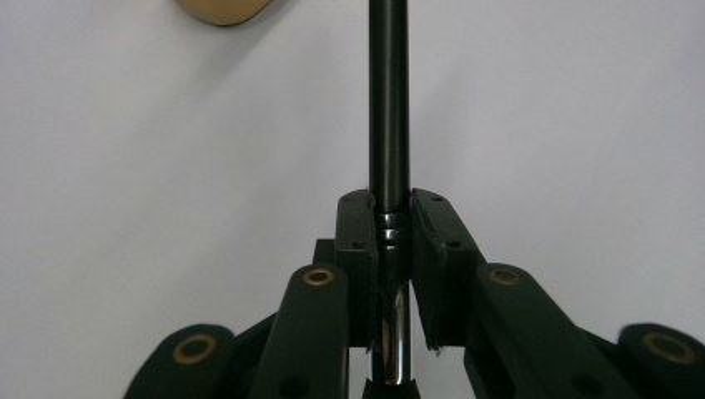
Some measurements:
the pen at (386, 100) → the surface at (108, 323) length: 16.0 centimeters
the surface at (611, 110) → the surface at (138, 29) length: 26.7 centimeters
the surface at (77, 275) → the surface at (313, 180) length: 12.0 centimeters
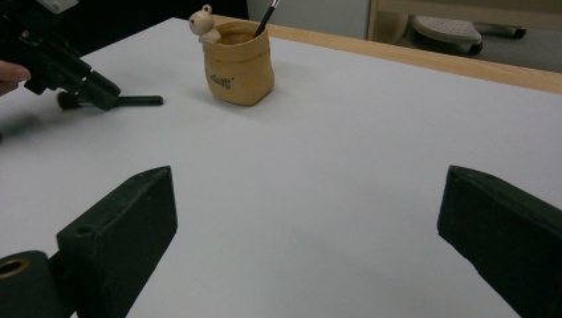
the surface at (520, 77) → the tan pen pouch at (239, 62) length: 36.1 centimeters
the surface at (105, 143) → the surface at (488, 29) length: 218.0 centimeters
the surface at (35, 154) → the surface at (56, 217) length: 11.9 centimeters
